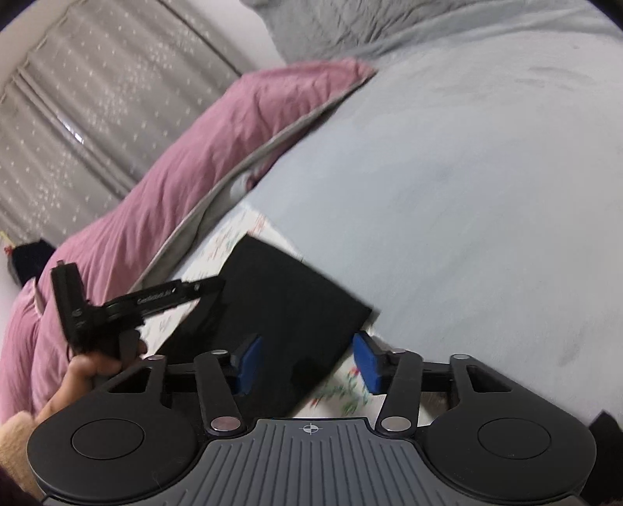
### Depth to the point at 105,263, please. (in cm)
Looks like 49.4 centimeters.

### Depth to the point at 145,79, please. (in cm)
Looks like 153.1 centimeters.

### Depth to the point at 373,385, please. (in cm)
Looks like 9.1 centimeters.

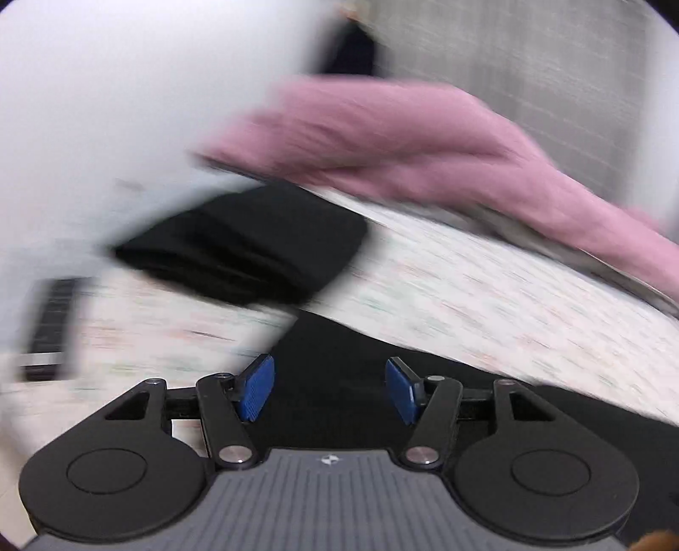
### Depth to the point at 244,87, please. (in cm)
Looks like 131.7 centimeters.

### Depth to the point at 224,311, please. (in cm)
Looks like 34.7 centimeters.

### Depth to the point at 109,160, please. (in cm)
Looks like 83.4 centimeters.

